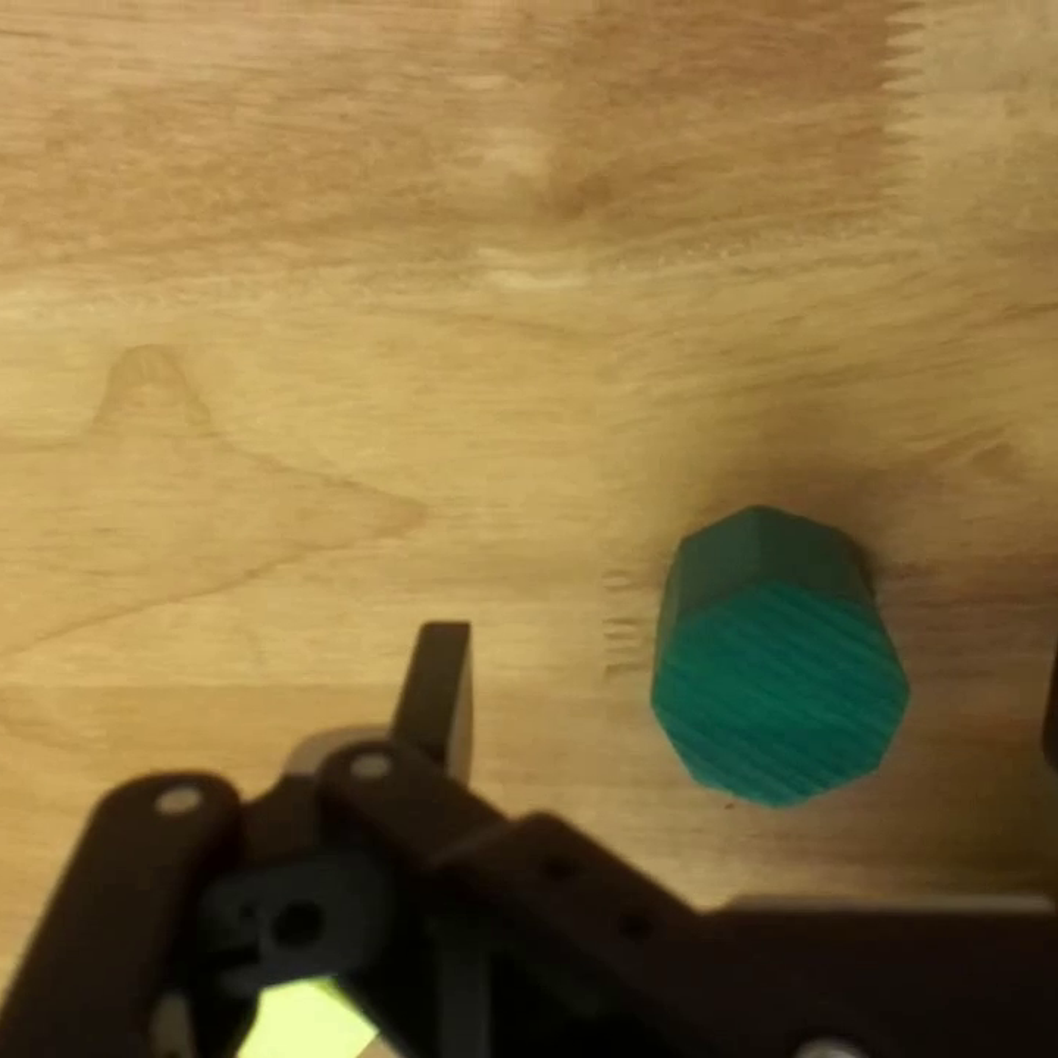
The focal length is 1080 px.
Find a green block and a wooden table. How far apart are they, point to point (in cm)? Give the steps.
Green block: pixel (779, 697), depth ≈ 16.6 cm
Wooden table: pixel (52, 296), depth ≈ 20.2 cm
Offset in the image plane ≈ 14.6 cm
Depth offset = 20.2 − 16.6 = 3.6 cm
Total distance = √(offset in the image plane² + depth offset²) = √(14.6² + 3.6²) = 15.0 cm
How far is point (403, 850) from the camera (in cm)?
10.1
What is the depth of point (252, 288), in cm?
19.6
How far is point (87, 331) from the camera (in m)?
0.20
